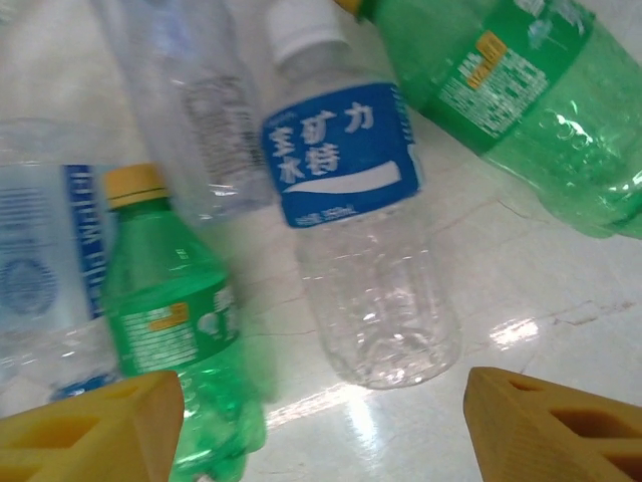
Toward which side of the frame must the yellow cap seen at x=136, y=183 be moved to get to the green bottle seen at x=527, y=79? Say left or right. Right.
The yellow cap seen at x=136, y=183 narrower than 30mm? Yep.
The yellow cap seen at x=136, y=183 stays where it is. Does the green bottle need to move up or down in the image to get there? Down.
